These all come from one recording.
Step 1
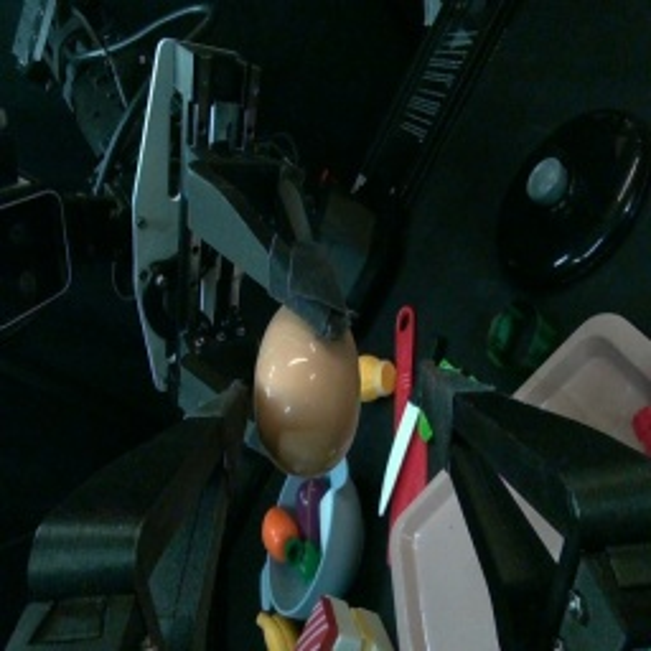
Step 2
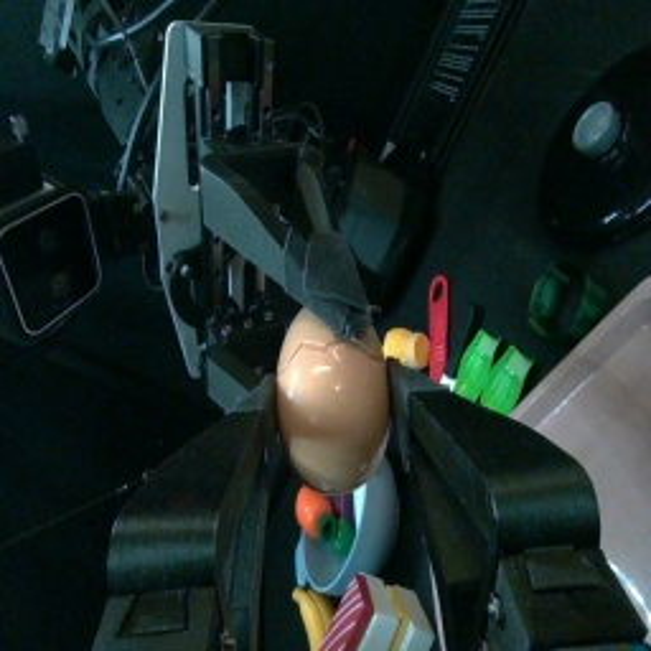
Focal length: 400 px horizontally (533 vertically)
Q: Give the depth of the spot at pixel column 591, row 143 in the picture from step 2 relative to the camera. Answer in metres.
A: 0.264 m.
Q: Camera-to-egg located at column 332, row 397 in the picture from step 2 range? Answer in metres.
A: 0.122 m.
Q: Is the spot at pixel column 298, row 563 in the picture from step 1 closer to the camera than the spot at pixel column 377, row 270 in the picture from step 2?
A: Yep.
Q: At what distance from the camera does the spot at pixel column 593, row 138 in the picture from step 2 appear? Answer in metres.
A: 0.262 m.
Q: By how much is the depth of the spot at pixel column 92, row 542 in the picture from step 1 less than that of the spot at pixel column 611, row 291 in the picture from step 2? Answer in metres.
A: 0.186 m.
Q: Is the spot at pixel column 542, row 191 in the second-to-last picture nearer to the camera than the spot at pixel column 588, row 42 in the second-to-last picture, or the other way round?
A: The spot at pixel column 542, row 191 in the second-to-last picture.
